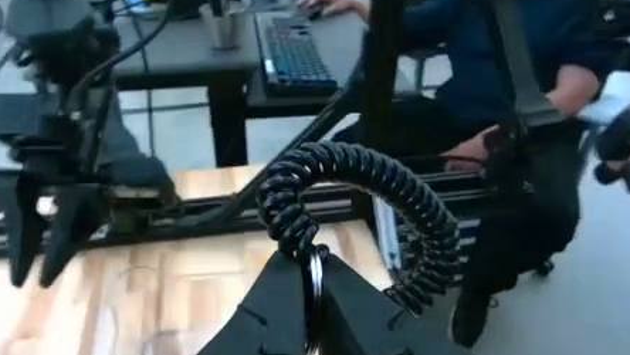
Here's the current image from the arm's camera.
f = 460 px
<question>Say which is more distant from the camera: pixel x=362, y=219 or pixel x=200, y=279.</question>
<answer>Pixel x=362, y=219 is the farther one.</answer>
<question>Is pixel x=68, y=54 or pixel x=46, y=338 the nearer one?</question>
<answer>Pixel x=68, y=54 is closer to the camera.</answer>
<question>How far is pixel x=68, y=54 located from pixel x=159, y=261? Measure in cm. No need to be exact.</question>
<answer>Roughly 37cm in a straight line.</answer>
<question>Depth order question: does pixel x=500, y=341 come after pixel x=196, y=250 going away from the camera? (yes/no)</question>
<answer>yes</answer>
<question>Please report the distance between the lens and pixel x=159, y=261. Measure in cm. No need to be exact.</question>
<answer>Approximately 64cm.</answer>
